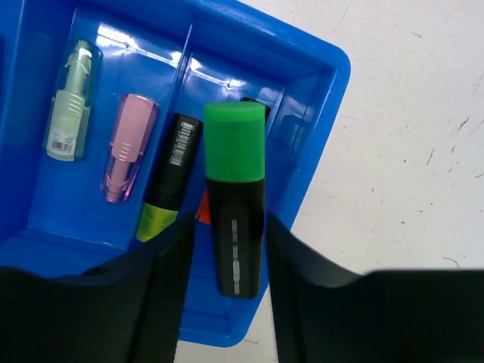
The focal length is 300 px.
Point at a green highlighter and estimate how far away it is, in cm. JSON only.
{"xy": [234, 126], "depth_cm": 11.4}
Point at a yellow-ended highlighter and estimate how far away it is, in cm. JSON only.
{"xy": [170, 174], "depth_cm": 22.4}
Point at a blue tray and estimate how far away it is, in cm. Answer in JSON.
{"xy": [184, 53], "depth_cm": 18.9}
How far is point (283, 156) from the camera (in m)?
0.200
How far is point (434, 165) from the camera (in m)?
0.286
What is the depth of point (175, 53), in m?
0.218
